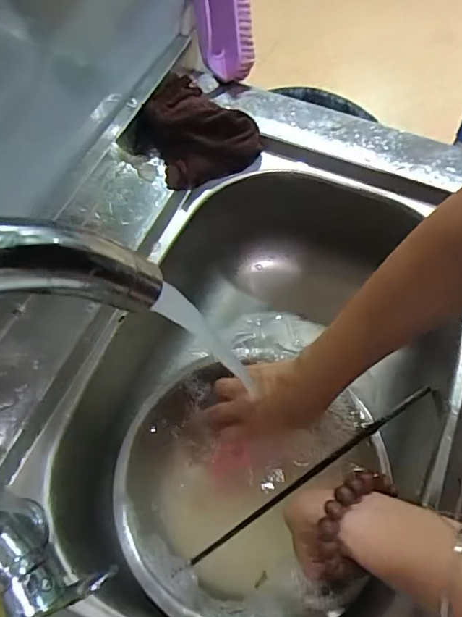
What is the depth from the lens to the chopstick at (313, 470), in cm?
43.9
